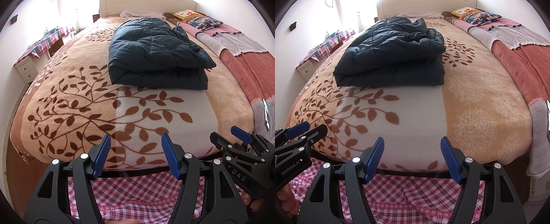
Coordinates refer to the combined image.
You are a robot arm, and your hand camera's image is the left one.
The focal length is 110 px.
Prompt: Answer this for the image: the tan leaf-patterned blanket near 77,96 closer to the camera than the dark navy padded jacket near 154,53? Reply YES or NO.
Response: NO

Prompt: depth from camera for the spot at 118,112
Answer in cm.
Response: approximately 21.7 centimeters

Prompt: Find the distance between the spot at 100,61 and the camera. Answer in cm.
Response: approximately 32.8 centimeters

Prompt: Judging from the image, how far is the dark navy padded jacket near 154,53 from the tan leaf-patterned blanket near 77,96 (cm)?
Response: approximately 21.1 centimeters

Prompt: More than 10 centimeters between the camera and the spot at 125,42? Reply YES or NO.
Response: YES

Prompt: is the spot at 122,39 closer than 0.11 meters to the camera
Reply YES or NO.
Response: NO

